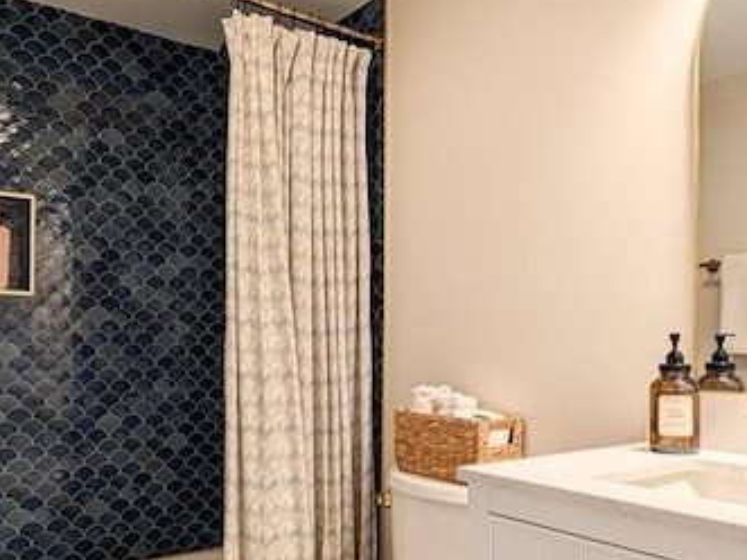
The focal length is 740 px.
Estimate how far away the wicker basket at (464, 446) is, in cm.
188.2
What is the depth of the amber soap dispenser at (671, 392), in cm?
142.4
